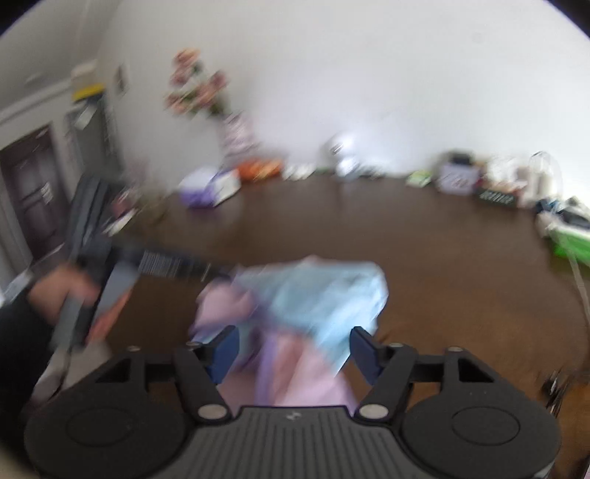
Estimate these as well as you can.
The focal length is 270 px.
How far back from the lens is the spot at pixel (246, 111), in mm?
roughly 995 mm
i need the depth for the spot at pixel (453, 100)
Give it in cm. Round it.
roughly 51 cm
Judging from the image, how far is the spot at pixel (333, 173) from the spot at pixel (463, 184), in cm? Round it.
roughly 40 cm
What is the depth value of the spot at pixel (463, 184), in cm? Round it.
roughly 54 cm
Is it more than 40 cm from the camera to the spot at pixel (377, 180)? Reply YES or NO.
YES
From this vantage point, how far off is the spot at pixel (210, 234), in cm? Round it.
roughly 55 cm
